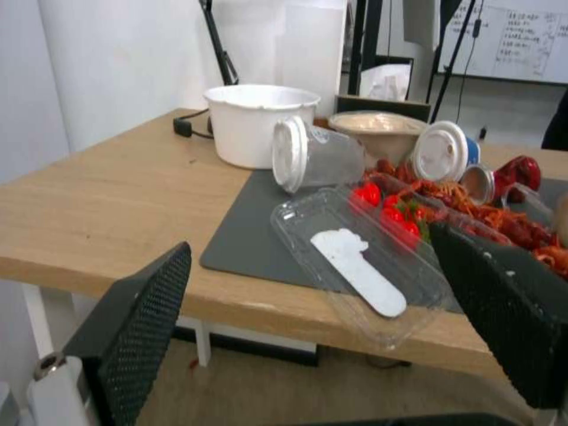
the tomato tray @ (366, 261) overall length:
0.190 m
the tomato tray @ (366, 261) distance from lens:
0.309 m
